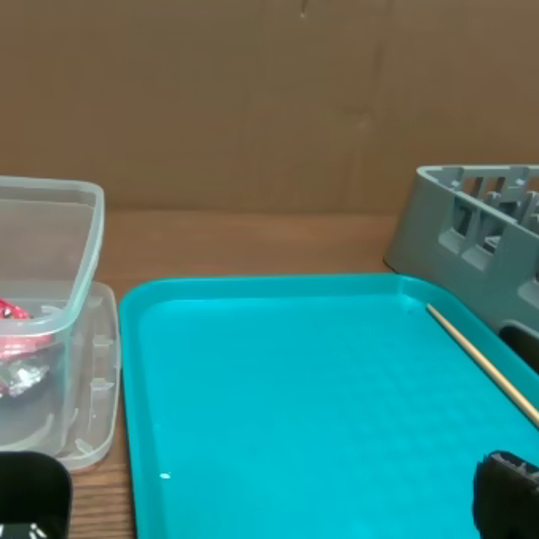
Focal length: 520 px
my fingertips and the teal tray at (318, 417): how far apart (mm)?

258 mm

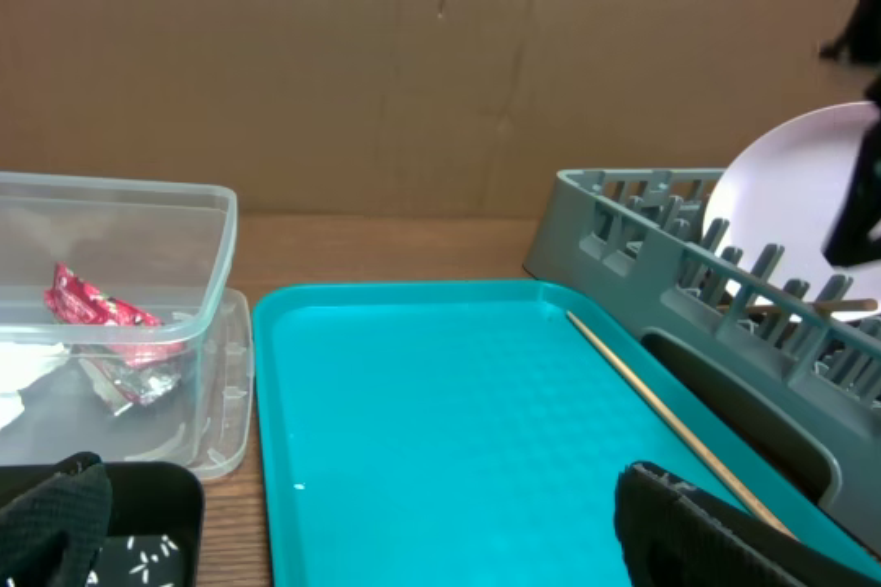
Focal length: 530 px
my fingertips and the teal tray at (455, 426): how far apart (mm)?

258 mm

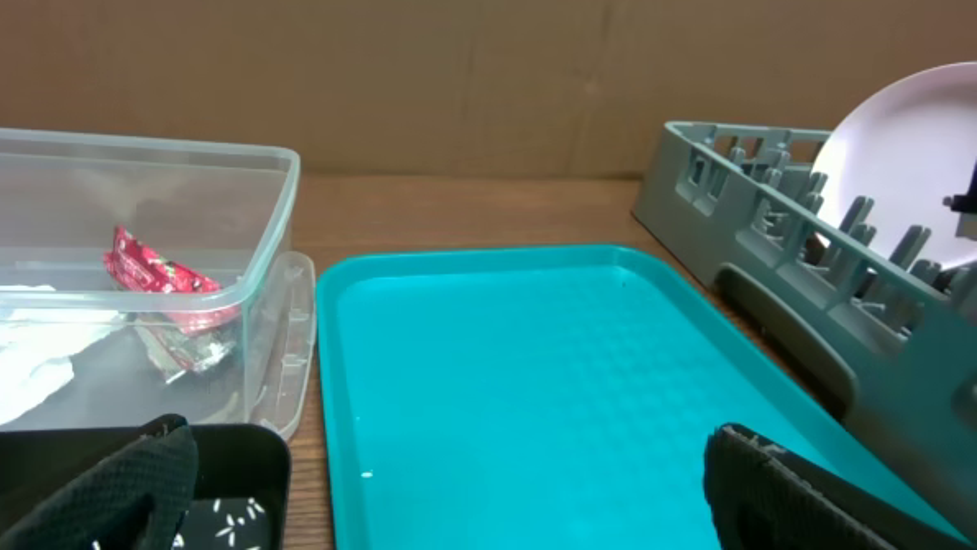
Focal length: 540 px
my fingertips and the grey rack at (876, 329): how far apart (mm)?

365 mm

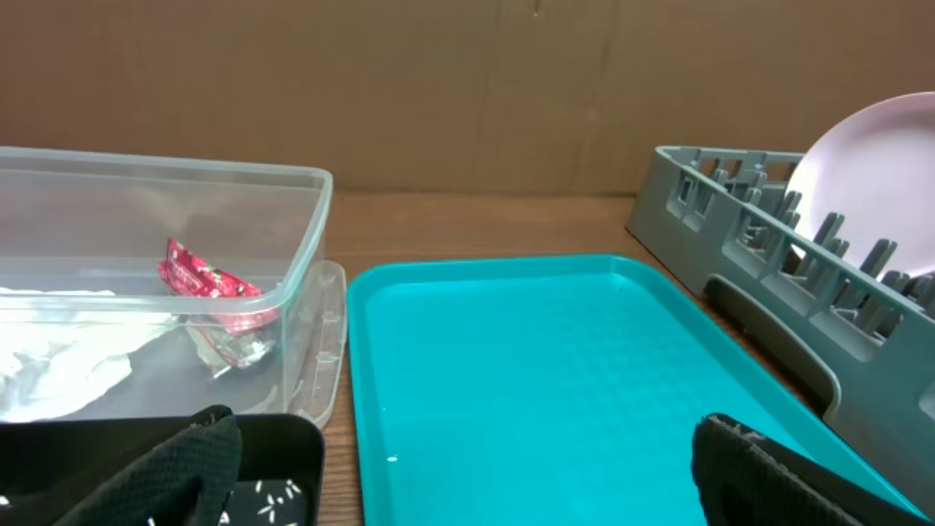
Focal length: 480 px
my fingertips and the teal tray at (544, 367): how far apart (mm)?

268 mm

